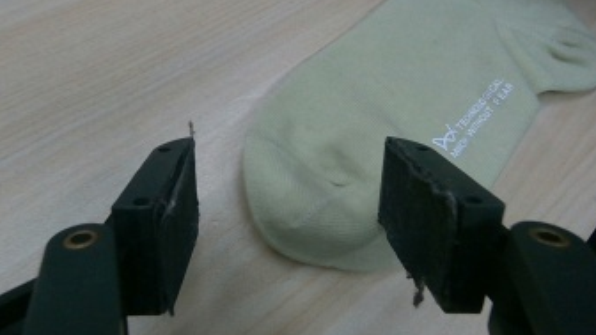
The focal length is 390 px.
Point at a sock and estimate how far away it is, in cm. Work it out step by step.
Pixel: (437, 71)
Edges: (348, 33), (490, 184)
Span in the image = √((490 - 348)² + (184 - 33)²) = 207 px
True span ≈ 8.2 cm
Distance from the camera = focal length × true span / span in the image = 390 × 8.2 / 207 = 15.4 cm
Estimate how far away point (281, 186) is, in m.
0.12
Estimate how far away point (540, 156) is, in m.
0.15
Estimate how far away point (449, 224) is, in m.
0.07
